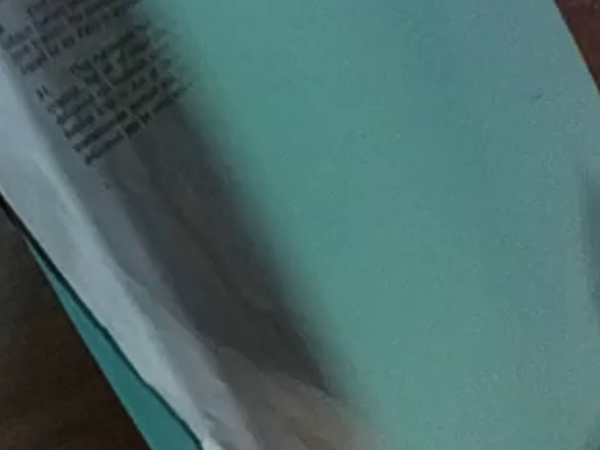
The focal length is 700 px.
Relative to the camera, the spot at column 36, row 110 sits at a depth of 178 millimeters.
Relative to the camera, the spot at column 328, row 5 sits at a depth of 245 millimeters.
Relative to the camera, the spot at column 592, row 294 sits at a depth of 309 millimeters.
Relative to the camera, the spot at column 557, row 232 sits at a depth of 299 millimeters.
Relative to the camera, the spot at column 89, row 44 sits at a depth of 190 millimeters.
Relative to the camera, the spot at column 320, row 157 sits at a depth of 231 millimeters.
